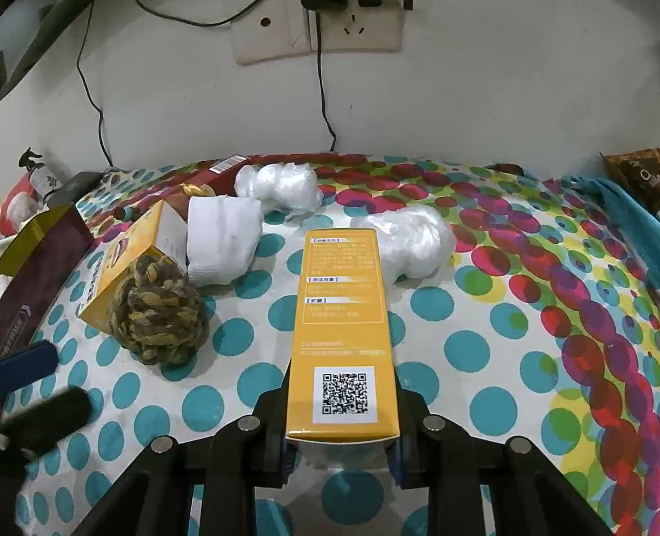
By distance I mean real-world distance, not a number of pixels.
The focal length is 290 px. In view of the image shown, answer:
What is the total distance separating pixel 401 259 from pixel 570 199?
0.239 meters

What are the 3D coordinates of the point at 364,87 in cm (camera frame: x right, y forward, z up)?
(3.2, 25.2, 18.1)

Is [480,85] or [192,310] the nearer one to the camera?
[192,310]

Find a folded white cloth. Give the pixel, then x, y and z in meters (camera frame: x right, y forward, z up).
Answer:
(221, 241), at (-0.062, 0.161, 0.016)

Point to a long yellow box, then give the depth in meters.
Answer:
[343, 332], 0.088 meters

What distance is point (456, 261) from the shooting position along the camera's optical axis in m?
0.174

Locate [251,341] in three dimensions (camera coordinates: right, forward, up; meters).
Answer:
(-0.042, 0.149, -0.039)

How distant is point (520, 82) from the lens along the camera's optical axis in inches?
7.71

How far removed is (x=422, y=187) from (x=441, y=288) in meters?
0.116

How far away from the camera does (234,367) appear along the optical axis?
0.455ft

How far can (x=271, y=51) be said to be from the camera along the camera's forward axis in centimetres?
23.7

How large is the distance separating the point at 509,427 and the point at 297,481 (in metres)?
0.096

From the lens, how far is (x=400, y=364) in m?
0.131

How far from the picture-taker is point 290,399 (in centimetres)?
7.4

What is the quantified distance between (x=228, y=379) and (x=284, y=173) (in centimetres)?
14.4

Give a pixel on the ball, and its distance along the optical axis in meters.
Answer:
(157, 308), 0.115 meters

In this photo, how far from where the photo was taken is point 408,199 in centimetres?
22.9

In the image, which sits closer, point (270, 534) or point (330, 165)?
point (270, 534)

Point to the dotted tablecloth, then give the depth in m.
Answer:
(462,351), 0.131 m

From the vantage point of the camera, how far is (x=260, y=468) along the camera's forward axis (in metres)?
0.063

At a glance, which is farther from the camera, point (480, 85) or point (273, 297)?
point (480, 85)
